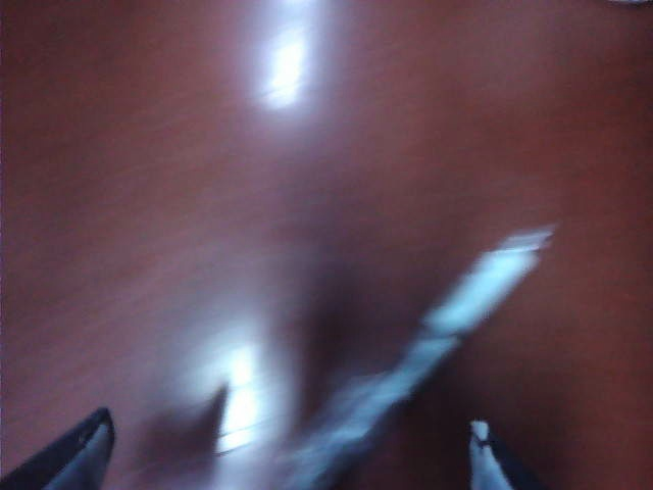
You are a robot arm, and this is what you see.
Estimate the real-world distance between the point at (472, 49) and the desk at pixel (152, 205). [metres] Around 0.161 m, point to point.
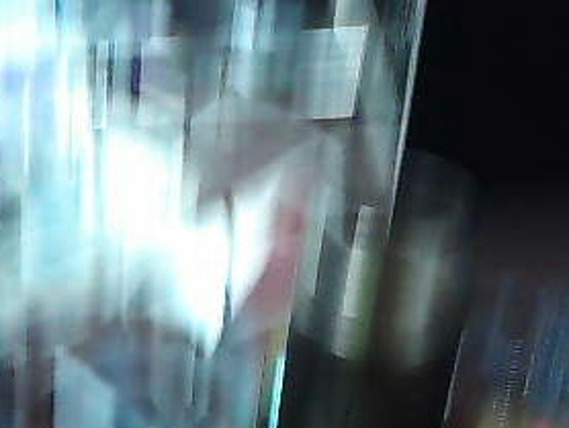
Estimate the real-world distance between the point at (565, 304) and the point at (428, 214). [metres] Around 0.130 m, point to point.
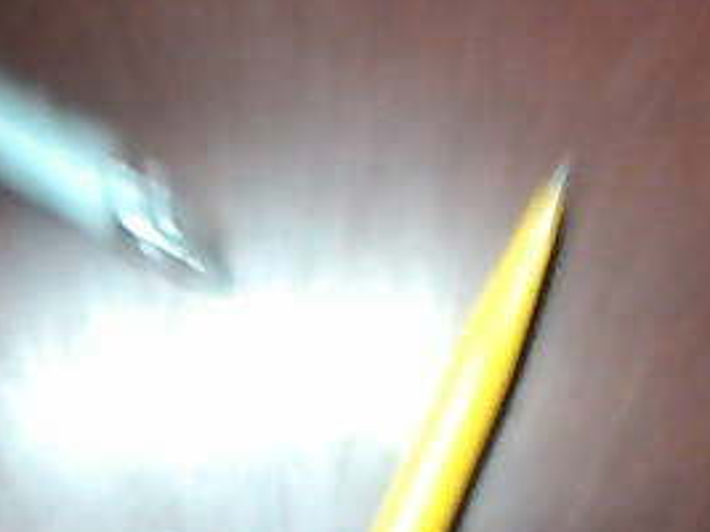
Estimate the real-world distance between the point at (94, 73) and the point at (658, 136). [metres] Around 0.090 m, point to point.
